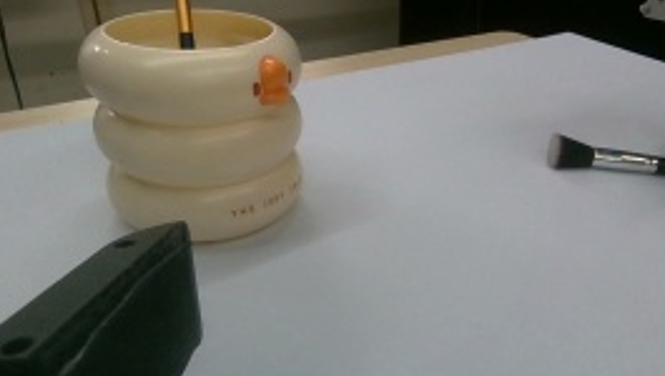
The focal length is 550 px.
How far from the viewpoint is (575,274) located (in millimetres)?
269

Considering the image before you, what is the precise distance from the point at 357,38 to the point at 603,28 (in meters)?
0.925

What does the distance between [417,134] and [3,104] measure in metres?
1.290

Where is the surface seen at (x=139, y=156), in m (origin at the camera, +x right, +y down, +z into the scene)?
(-0.088, -0.014, 0.264)

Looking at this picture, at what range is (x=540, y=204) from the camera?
1.076 ft

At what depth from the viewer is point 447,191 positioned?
1.118ft

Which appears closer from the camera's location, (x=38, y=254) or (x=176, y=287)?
(x=176, y=287)

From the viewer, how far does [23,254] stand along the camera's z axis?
0.938 ft

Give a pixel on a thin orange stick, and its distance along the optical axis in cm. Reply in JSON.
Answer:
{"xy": [181, 6], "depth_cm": 30.4}

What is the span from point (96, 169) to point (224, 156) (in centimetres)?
13.5

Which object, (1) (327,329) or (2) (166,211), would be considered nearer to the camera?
(1) (327,329)

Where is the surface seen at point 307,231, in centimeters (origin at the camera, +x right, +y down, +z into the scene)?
(-1.3, 2.4, 30.2)

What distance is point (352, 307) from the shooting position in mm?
250

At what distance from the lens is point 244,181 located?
0.279 metres

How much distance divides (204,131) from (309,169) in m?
0.114

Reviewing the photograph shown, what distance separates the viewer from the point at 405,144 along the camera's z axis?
1.310ft

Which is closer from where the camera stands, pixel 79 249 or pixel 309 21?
pixel 79 249

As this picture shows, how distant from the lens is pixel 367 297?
256 mm

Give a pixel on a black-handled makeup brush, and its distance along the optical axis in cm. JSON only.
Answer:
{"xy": [601, 159], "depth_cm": 36.5}

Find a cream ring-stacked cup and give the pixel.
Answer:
(202,141)
